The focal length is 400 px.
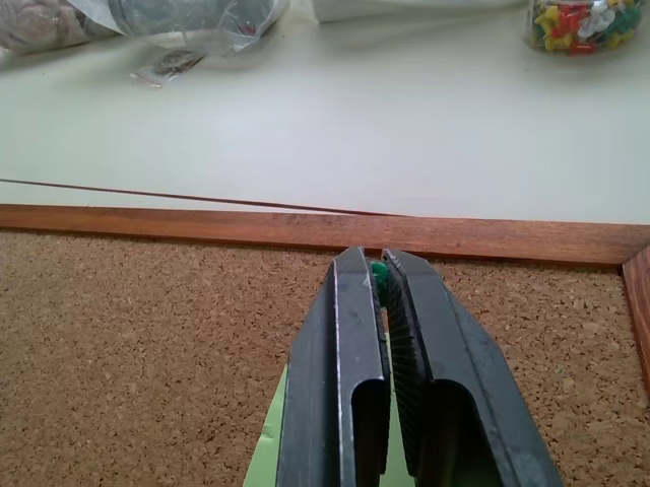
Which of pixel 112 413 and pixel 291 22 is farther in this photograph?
pixel 291 22

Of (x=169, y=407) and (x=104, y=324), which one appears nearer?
(x=169, y=407)

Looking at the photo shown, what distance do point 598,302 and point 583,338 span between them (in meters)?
0.014

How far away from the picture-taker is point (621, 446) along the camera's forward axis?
96 mm

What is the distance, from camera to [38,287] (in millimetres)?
184

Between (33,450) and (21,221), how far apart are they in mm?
140

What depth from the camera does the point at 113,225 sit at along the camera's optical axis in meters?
0.198

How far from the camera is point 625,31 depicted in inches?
7.81

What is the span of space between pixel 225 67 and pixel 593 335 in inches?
10.55

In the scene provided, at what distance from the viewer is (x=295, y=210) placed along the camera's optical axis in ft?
0.575

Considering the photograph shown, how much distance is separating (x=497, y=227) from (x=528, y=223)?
0.011 meters

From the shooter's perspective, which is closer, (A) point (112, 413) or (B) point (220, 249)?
(A) point (112, 413)

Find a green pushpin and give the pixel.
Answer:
[377, 272]

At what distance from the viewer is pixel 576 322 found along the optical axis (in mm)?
118

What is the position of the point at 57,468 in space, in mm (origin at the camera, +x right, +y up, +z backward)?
(-83, -71, -125)

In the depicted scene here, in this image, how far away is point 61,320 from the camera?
16.7 cm

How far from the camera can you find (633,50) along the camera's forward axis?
7.79 inches

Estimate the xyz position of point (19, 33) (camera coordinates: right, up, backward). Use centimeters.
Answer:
(-28.6, 20.0, -37.8)
